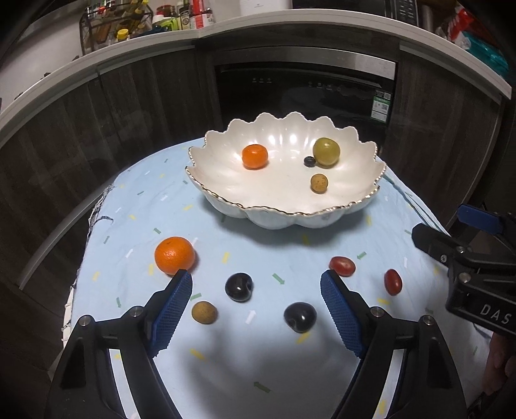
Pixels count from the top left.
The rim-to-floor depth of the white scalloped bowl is 0.062 m.
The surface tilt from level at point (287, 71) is 87°.
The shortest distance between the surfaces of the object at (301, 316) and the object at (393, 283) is 0.089 m.
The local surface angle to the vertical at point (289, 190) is 88°.
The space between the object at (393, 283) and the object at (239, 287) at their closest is 0.144 m.
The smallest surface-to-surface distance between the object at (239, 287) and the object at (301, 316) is 0.037 m.
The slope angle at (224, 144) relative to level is 54°.
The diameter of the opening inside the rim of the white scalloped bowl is 0.273 m.
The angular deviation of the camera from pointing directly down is 46°.
